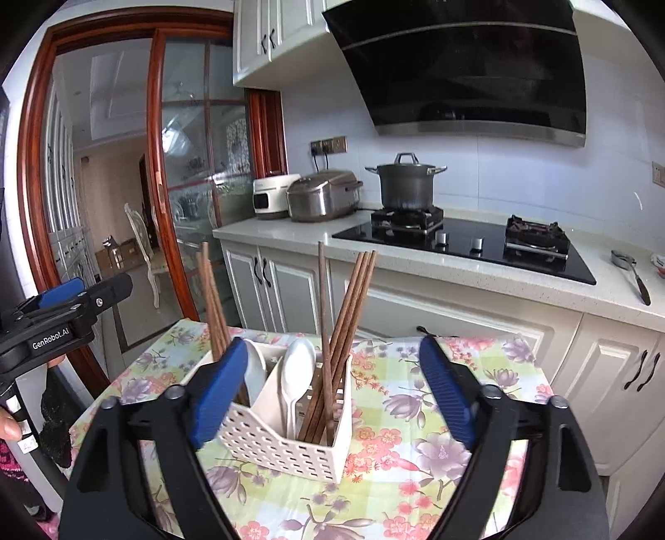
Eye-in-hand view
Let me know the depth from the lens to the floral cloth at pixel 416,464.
Somewhere near 23.5 centimeters.
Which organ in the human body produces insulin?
The pancreas
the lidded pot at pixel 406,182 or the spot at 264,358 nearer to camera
The spot at 264,358, it seems.
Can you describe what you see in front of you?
I see a kitchen with a flower-patterned tablecloth in the foreground holding a white basket of chopsticks and spoons, with a gas stove, a pot, cabinets and a wood-framed glass door behind it.
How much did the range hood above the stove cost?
I can't tell the range hood's price from the photo.
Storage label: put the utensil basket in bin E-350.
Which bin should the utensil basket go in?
Bin E-350
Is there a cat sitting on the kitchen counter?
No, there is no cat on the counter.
